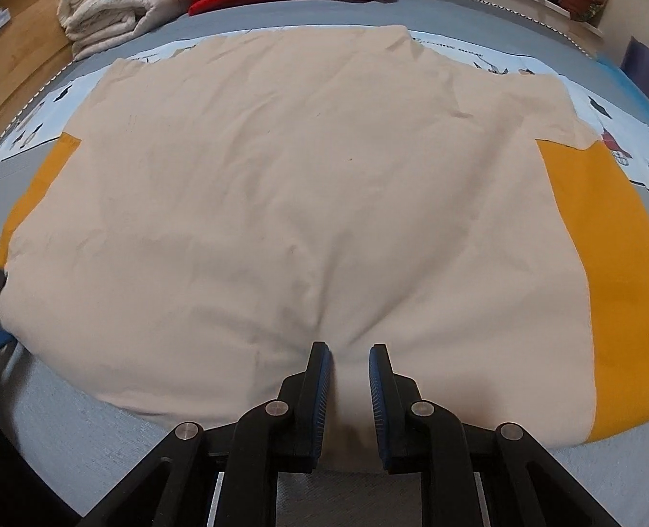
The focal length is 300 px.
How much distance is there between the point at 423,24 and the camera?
1.356ft

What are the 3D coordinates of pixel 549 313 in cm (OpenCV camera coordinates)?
(12.2, 2.7, 12.6)

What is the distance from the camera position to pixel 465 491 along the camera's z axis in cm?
4.4

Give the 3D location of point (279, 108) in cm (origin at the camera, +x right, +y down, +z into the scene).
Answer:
(-3.5, -11.7, 20.1)

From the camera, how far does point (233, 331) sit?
140mm

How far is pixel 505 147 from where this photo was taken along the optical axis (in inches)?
6.89

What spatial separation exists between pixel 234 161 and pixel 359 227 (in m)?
0.095

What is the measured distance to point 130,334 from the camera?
143mm

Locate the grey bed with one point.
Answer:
[104,434]

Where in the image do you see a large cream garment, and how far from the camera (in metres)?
(296, 188), 0.165 metres

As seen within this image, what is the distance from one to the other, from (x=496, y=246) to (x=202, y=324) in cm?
16.6

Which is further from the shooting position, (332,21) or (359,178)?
(332,21)

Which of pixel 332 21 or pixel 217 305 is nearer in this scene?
pixel 217 305

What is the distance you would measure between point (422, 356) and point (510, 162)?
5.94 inches

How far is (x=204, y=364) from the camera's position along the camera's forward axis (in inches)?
5.42

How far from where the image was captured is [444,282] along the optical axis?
14.0cm

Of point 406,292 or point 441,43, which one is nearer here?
point 406,292

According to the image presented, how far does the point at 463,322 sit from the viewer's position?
0.129 m

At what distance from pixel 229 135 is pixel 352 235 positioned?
0.120 metres
